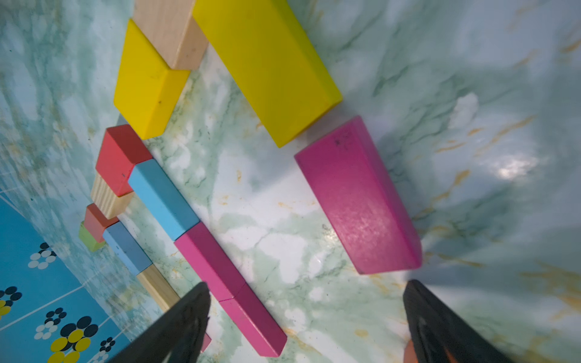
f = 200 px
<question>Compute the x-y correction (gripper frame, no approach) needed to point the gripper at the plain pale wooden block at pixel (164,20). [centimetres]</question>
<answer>Left 6.1 centimetres, up 10.6 centimetres.</answer>
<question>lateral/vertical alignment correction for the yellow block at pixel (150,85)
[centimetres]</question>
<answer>Left 8.0 centimetres, up 8.1 centimetres.</answer>
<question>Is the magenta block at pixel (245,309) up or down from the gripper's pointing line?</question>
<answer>Down.</answer>
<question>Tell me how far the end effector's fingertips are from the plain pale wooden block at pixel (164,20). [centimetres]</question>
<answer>12.9 centimetres.</answer>
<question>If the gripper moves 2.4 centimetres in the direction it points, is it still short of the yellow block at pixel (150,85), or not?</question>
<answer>Yep.</answer>
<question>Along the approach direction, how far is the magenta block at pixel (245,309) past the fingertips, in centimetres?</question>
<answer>3.6 centimetres.</answer>
